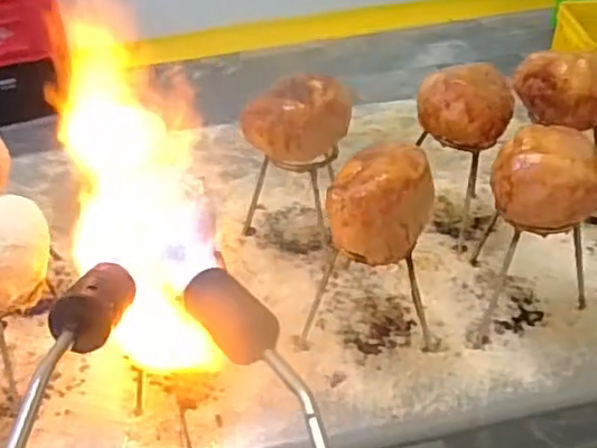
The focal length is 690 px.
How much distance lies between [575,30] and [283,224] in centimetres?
180.4

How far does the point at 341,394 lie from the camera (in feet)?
2.582

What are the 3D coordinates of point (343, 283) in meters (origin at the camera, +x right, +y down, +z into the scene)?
(0.059, 0.079, 0.924)

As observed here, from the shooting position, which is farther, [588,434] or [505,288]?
[588,434]

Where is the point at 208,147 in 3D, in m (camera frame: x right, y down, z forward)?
(-0.155, -0.132, 1.187)

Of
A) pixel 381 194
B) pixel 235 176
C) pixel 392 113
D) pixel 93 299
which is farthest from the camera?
pixel 392 113

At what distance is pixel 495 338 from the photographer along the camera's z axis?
34.16 inches

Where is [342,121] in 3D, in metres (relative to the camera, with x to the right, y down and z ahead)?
(0.055, -0.130, 0.882)

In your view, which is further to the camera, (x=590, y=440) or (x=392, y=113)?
(x=590, y=440)

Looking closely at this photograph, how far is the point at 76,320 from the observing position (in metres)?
0.525

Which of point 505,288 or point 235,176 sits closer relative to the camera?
point 505,288

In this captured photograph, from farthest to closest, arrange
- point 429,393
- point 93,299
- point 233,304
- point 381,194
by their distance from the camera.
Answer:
point 429,393
point 381,194
point 233,304
point 93,299

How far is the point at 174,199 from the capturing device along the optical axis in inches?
28.99

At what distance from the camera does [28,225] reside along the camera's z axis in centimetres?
70.1

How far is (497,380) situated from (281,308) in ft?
0.882

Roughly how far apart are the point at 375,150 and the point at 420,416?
29.9 centimetres

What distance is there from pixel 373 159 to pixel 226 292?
0.228m

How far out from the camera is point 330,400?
0.776 metres

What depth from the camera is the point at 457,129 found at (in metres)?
0.870

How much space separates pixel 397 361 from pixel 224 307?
0.974ft

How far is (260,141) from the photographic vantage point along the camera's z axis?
2.864ft

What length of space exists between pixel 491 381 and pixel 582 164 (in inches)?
10.33

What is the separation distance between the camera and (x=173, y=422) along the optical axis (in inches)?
29.92
